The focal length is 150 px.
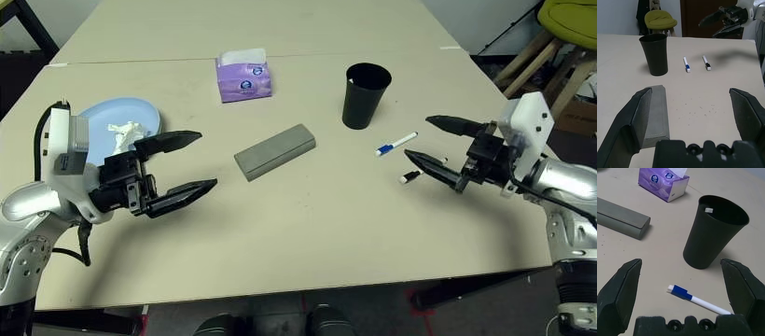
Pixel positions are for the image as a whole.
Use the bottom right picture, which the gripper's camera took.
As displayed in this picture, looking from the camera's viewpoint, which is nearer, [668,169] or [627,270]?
[627,270]

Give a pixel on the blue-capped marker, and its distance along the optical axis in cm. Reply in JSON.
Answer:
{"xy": [698, 300], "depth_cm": 23.7}

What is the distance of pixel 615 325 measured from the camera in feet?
0.256

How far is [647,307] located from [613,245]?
13.0cm

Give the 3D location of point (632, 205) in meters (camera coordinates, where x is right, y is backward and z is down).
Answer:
(-0.120, -0.369, -0.115)

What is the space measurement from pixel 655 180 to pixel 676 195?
0.073 meters

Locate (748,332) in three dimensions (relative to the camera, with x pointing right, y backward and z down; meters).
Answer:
(0.024, -0.058, 0.029)

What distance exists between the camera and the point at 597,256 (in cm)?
24.0

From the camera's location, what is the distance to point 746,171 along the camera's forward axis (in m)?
0.970

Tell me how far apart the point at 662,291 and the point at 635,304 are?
4.7 centimetres

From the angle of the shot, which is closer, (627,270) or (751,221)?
(627,270)

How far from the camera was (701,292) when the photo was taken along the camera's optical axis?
0.259m

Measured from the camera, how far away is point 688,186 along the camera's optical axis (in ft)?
1.796

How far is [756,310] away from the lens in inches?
3.26

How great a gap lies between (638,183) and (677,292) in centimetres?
36.2

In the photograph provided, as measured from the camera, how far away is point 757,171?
1.335m

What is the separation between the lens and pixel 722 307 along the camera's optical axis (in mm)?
252

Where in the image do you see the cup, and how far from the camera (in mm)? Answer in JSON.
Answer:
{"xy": [714, 232], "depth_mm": 225}

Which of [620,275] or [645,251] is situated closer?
[620,275]
